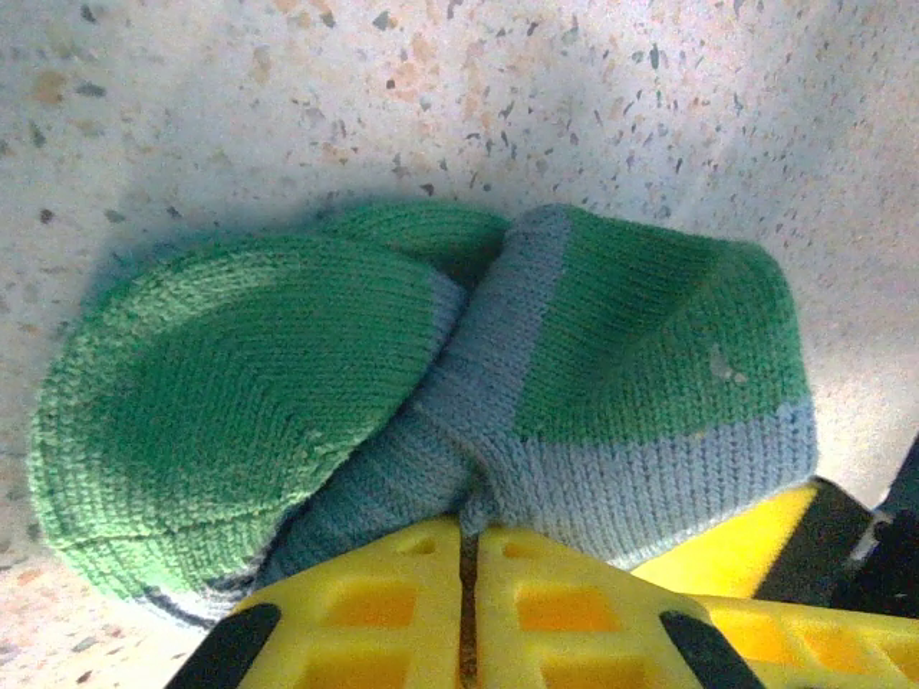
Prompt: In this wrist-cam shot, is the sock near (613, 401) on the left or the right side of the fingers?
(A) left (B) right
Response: B

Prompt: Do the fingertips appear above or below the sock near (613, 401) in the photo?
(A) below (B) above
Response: A

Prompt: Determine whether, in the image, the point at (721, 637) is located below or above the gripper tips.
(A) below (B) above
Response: A

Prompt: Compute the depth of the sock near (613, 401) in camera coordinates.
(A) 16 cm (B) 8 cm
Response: B

